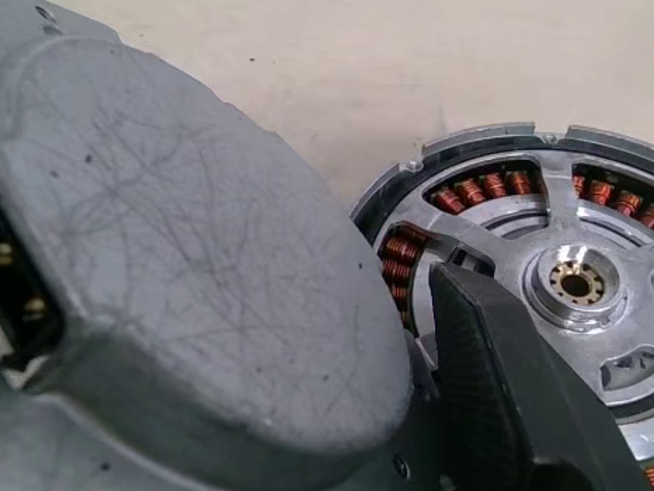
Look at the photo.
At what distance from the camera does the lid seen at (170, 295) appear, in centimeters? Depth: 5.3 centimeters.
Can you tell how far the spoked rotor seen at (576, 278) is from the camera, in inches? It's roughly 4.1 inches from the lens.
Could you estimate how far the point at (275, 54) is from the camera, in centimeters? Roughly 19.7 centimeters from the viewpoint.
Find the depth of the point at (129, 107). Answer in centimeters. Somewhere near 6.2 centimeters.
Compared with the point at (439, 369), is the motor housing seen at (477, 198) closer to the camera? no
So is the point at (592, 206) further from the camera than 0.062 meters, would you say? yes
